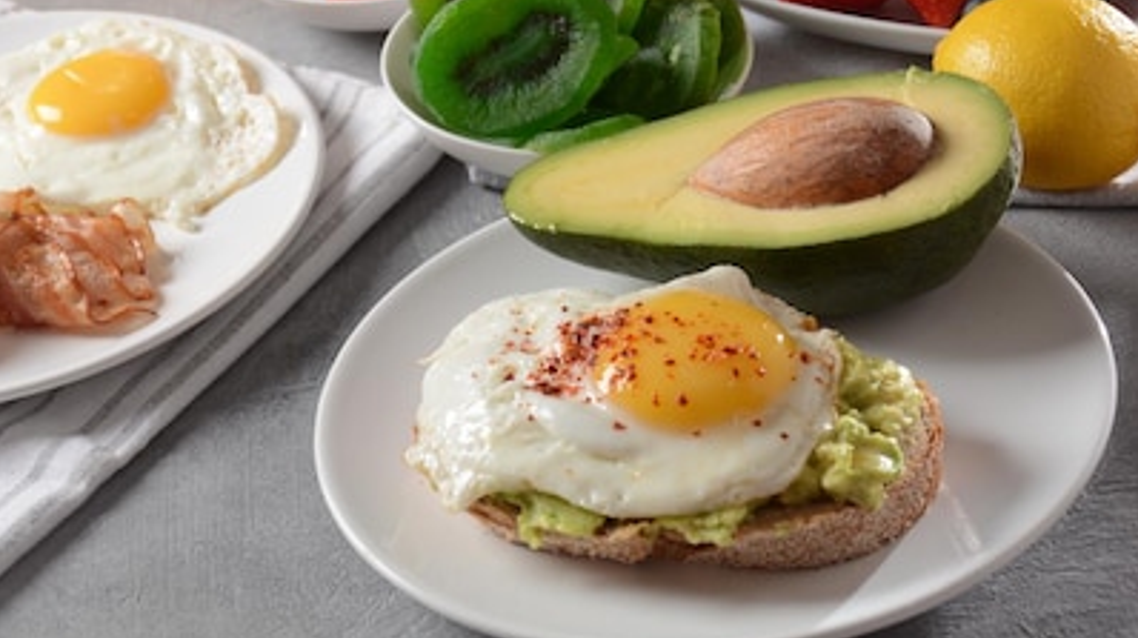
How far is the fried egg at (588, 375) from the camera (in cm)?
130.0
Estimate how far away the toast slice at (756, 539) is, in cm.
126.1
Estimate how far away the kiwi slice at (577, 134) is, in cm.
164.7
